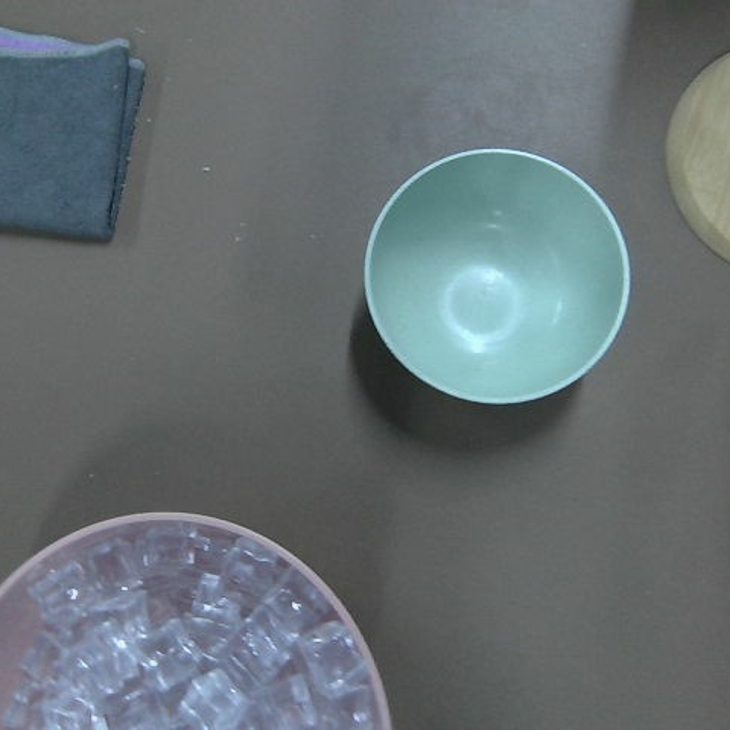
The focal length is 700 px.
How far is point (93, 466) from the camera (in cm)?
41.3
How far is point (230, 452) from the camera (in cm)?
40.9
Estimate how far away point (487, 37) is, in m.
0.440
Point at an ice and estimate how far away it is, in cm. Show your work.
Pixel: (333, 660)
Endpoints: (317, 627), (347, 691)
Apparent size = √((347 − 317)² + (691 − 627)²) = 71 px
Actual size ≈ 3.0 cm
Depth = focal length × actual size / apparent size = 700 × 3.0 / 71 = 29.6 cm
